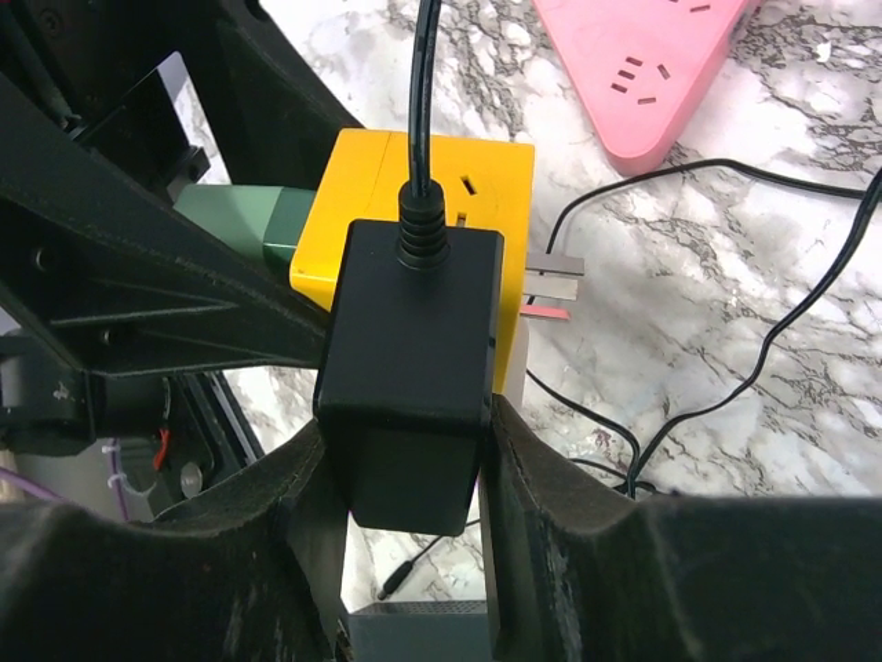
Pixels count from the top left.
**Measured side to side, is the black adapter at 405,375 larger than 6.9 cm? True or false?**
false

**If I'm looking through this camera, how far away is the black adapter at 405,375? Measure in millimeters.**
About 91 mm.

